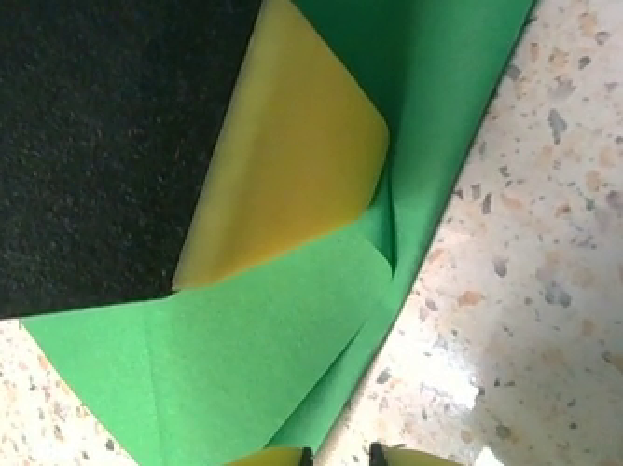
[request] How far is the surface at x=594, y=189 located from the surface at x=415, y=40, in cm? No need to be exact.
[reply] 3 centimetres.
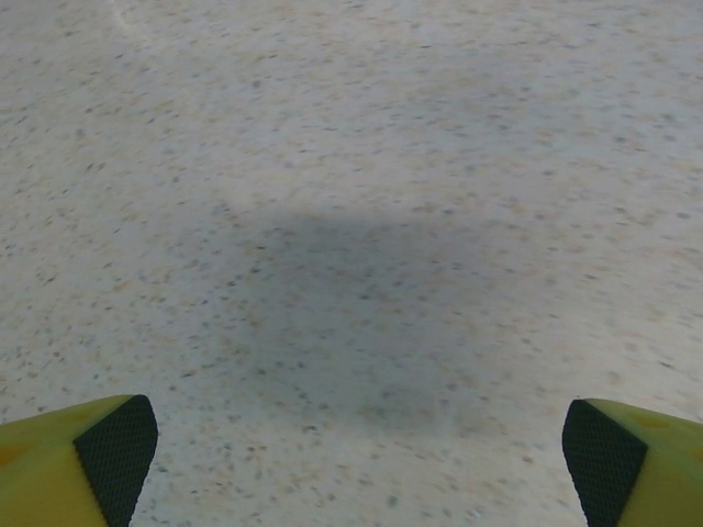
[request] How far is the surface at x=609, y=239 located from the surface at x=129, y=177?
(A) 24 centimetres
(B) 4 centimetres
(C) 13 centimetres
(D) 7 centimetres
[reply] A
